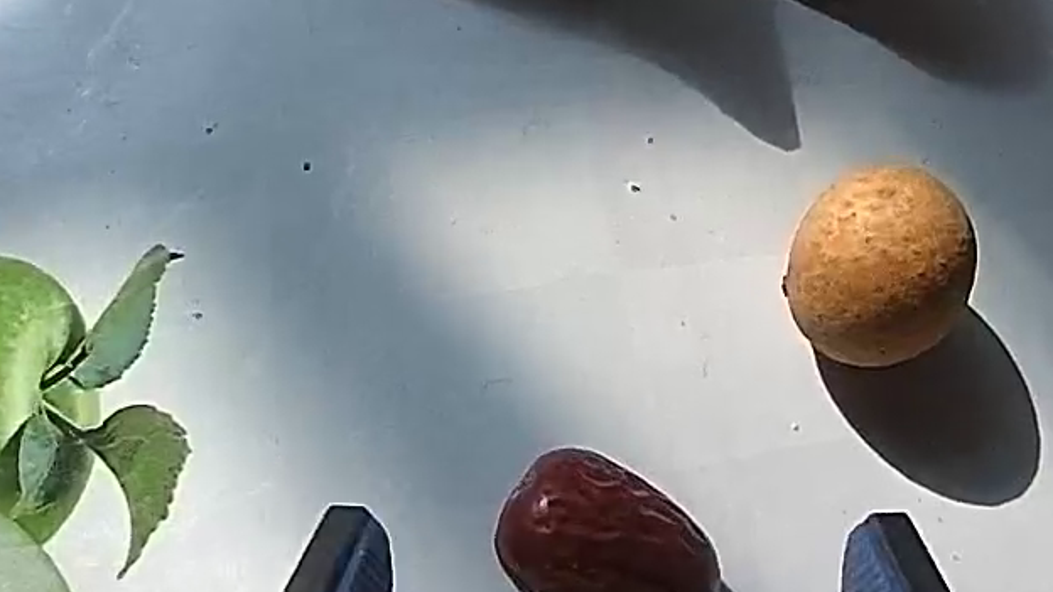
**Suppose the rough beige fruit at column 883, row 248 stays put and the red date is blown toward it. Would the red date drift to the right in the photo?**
yes

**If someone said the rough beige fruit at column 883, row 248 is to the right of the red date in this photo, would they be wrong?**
no

